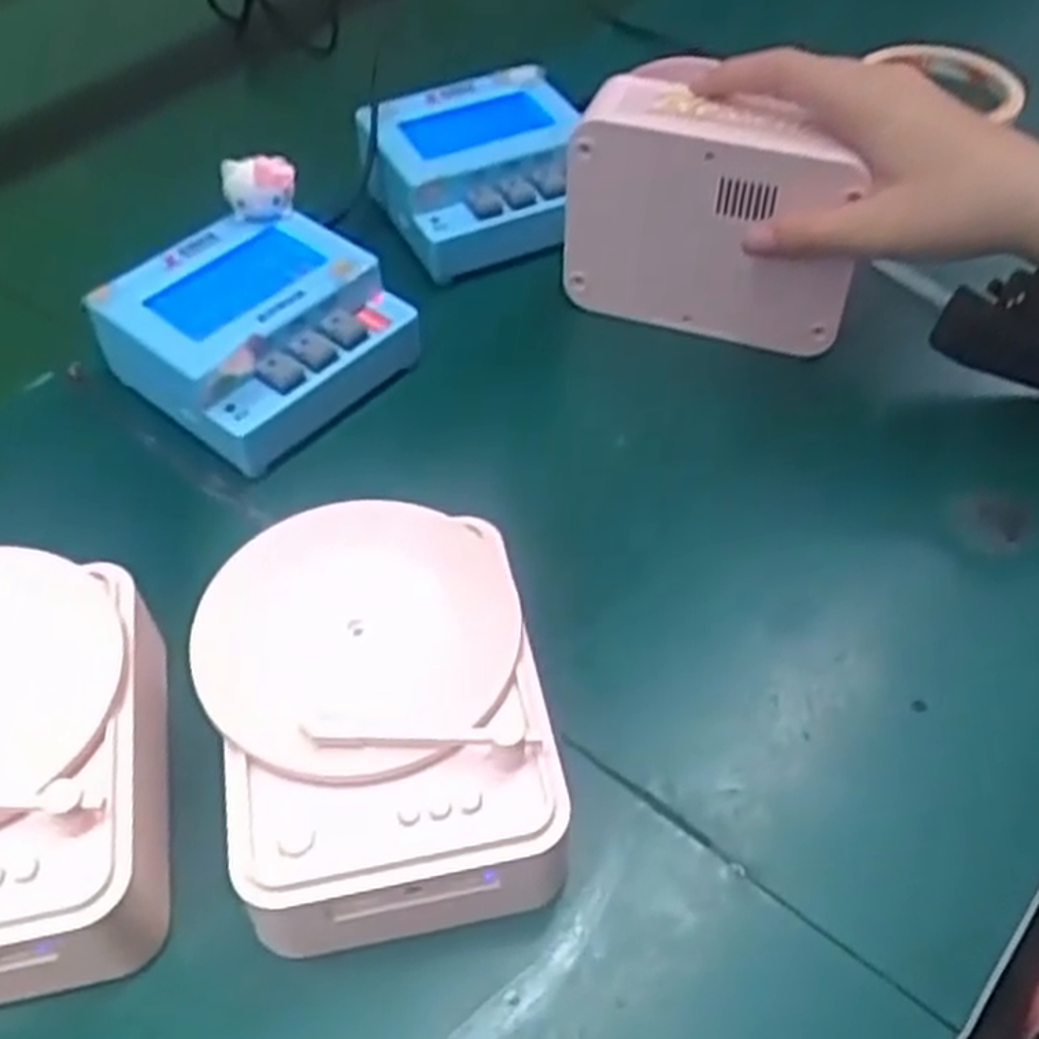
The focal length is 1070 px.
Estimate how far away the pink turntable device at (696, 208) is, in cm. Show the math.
Edge pixels: (565, 200), (853, 262)
True span ≈ 12.9 cm
Span in the image = √((853 - 565)² + (262 - 200)²) = 295 px
Depth = focal length · true span / span in the image = 1070 · 12.9 / 295 = 46.8 cm
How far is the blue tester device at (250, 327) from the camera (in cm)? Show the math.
Edge pixels: (149, 401), (363, 247)
True span ≈ 11.4 cm
Span in the image = √((363 - 149)² + (401 - 247)²) = 264 px
Depth = focal length · true span / span in the image = 1070 · 11.4 / 264 = 46.2 cm
